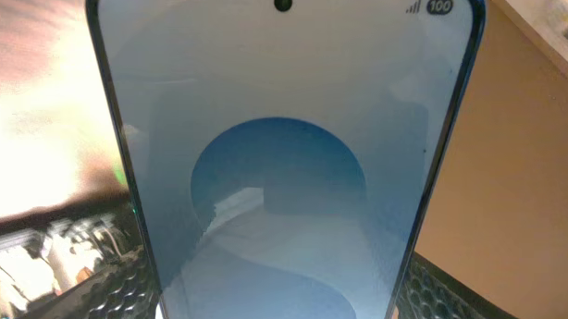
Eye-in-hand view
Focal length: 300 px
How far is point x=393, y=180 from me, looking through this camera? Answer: Approx. 7 cm
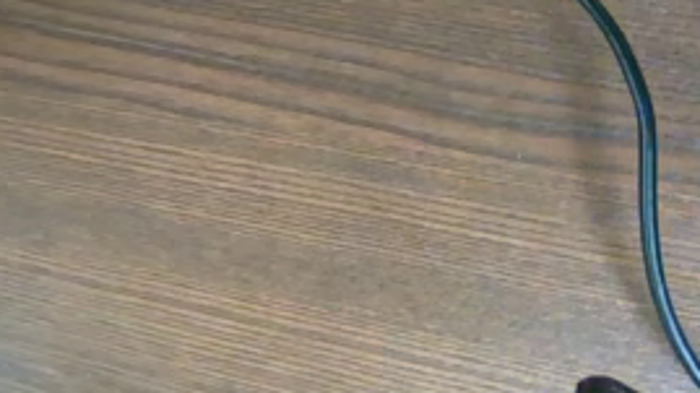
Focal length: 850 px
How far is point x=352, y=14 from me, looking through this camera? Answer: Approx. 30 cm
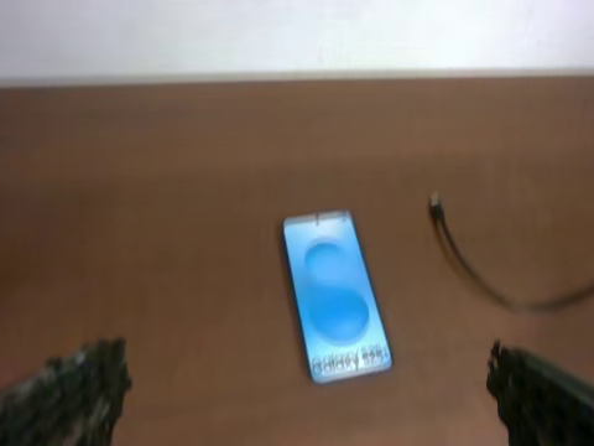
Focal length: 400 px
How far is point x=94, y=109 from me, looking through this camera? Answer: Approx. 49 cm
